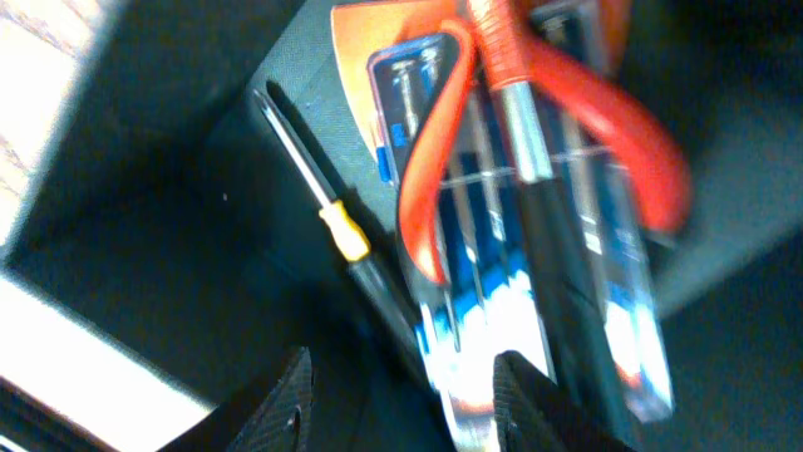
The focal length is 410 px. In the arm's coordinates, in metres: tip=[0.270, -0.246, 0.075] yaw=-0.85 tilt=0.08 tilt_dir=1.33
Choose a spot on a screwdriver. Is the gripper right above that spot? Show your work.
Screwdriver: at (369, 271)
Going straight down, the gripper lands at: (413, 232)
Error right in the image ≈ -0.016 m
Error up in the image ≈ -0.012 m
Image right, in the arm's axes = (cos(yaw), sin(yaw)) = (cos(-0.85), sin(-0.85)) = (0.660, -0.751)
Image up, in the arm's axes = (-sin(yaw), cos(yaw)) = (0.751, 0.660)
Move = error right · image right + error up · image up = -0.016 · (0.660, -0.751) + (-0.012) · (0.751, 0.660) = (-0.020, 0.004) m
Goal = tip + move = (0.270, -0.246) + (-0.020, 0.004) = (0.250, -0.242) m
Length of the move = √((-0.020)² + 0.004²) = 0.02040 m
Lined up (within 0.02 m)? 0.02040 ≥ 0.02, so no
